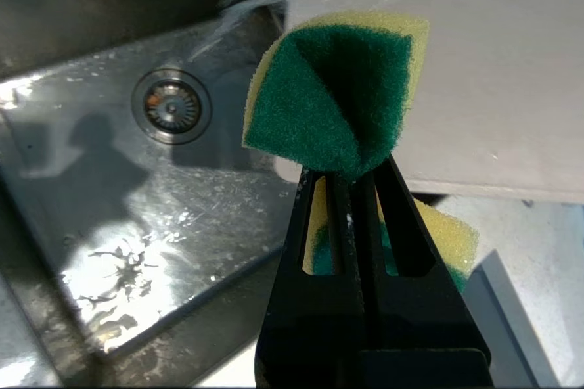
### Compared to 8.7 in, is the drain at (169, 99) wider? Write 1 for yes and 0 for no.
0

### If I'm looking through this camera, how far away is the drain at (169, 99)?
The camera is 25.9 in from the drain at (169, 99).

